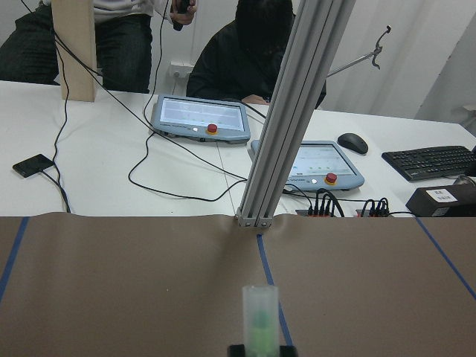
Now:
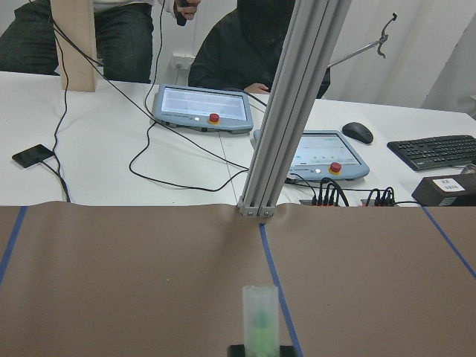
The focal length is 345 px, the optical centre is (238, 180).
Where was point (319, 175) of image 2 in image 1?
[315, 185]
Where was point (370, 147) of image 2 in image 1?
[365, 158]
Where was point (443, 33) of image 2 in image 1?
[436, 45]
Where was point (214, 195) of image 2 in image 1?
[212, 205]
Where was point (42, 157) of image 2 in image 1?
[42, 166]
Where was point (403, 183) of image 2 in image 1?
[397, 193]
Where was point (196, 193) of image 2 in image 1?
[194, 203]
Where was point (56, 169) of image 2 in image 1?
[56, 179]
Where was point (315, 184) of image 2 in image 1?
[311, 194]
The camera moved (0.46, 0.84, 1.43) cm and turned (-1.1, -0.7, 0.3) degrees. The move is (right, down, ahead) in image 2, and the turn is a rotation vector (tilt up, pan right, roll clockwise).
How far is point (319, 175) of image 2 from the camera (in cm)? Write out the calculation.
Match in image 1: (315, 185)
Lens distortion: small
Without the rotation = (315, 185) rotated by (1.1, 0.7, -0.3) degrees = (319, 178)
Disparity in y = 178 - 175 = 3 px, too small to triangulate
Depth ≈ 92.0 cm
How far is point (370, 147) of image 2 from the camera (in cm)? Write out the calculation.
Match in image 1: (365, 158)
Lens distortion: small
Without the rotation = (365, 158) rotated by (1.1, 0.7, -0.3) degrees = (370, 151)
Disparity in y = 151 - 147 = 4 px, too small to triangulate
Depth ≈ 114.9 cm
